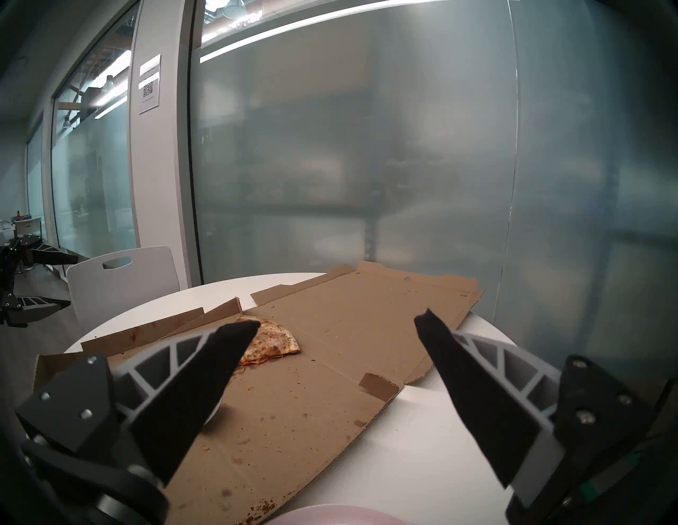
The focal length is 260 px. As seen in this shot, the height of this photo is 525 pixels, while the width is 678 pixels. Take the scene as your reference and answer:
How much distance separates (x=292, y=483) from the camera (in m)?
0.228

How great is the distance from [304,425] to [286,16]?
4.214 ft

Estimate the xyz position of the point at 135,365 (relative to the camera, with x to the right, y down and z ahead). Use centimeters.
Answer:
(-5.7, 3.1, 6.5)

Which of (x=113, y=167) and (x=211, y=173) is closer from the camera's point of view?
(x=211, y=173)

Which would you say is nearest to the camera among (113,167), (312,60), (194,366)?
(194,366)

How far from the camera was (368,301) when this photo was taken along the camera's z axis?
66.5 cm

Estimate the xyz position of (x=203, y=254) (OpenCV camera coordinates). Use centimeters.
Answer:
(-69.6, -1.5, 132.0)

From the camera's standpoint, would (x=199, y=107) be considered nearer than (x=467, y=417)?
No

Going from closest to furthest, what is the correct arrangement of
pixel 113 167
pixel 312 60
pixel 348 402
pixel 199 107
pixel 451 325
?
pixel 348 402 → pixel 451 325 → pixel 312 60 → pixel 199 107 → pixel 113 167

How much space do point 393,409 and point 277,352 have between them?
0.698ft

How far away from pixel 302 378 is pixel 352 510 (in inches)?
8.37

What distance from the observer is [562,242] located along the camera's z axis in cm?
65.3

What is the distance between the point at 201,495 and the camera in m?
0.203

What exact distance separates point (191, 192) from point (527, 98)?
55.67 inches

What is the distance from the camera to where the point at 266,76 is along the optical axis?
0.948 m

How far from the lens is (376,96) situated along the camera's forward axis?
31.42 inches

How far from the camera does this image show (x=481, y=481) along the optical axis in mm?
217

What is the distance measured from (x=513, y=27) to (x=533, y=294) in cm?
80.7

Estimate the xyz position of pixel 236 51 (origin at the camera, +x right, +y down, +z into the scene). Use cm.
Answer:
(-42.2, -88.6, 97.3)

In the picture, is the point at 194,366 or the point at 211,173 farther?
the point at 211,173

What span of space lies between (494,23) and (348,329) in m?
0.947

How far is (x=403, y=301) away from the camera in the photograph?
2.127 feet

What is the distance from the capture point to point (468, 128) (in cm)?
70.4
